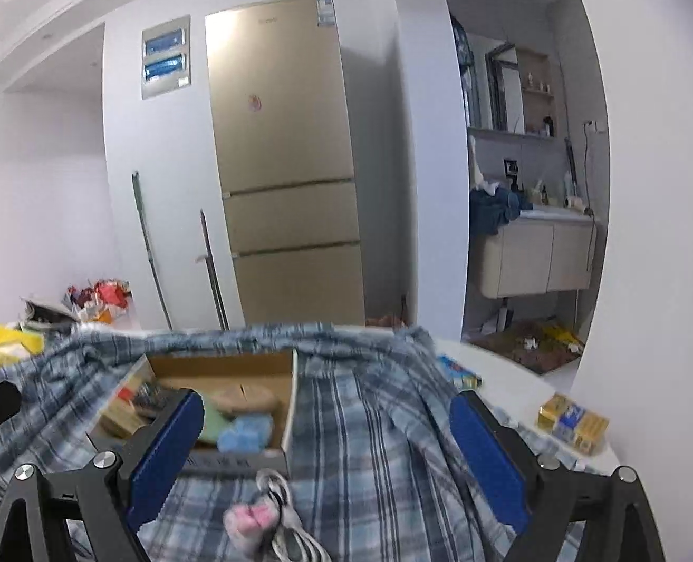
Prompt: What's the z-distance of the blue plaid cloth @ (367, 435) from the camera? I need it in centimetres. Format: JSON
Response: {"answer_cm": 32.2}

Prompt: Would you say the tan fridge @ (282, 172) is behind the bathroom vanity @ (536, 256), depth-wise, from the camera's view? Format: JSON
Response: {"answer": false}

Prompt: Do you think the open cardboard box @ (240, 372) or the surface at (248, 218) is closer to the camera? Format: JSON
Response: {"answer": "open cardboard box @ (240, 372)"}

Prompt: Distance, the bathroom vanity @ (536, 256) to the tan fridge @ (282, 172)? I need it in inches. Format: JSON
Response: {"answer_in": 47.9}

